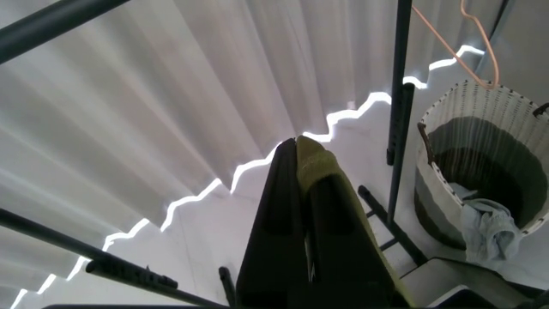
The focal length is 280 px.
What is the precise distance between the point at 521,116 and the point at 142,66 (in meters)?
1.185

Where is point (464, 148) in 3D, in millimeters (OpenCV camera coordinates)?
(744, -33, 1082)

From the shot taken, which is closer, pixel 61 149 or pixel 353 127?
pixel 61 149

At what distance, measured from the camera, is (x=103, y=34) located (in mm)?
801

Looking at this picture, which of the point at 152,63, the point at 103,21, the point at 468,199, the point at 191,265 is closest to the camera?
the point at 103,21

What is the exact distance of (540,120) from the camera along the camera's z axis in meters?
0.755

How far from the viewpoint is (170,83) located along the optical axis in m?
0.999

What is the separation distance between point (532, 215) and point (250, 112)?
1.015 meters

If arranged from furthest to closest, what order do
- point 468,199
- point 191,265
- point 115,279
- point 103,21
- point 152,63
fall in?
point 191,265
point 468,199
point 152,63
point 103,21
point 115,279

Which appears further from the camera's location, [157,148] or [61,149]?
[157,148]

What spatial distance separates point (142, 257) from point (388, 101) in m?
1.488

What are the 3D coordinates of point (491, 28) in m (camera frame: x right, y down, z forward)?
(1.053, -0.619, 1.330)

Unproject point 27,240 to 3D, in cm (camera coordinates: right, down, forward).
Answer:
(-104.6, 35.6, 115.4)

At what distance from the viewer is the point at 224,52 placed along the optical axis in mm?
999

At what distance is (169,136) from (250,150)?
16.34 inches

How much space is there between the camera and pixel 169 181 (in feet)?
4.415

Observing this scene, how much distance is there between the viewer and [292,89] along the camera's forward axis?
4.097 ft

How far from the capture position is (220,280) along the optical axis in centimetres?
119.5

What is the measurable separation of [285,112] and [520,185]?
90.6cm

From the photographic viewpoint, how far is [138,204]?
131.5cm

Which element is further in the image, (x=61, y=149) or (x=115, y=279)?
(x=61, y=149)

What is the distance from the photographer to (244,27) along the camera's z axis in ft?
3.151

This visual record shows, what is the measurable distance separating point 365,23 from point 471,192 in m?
0.812
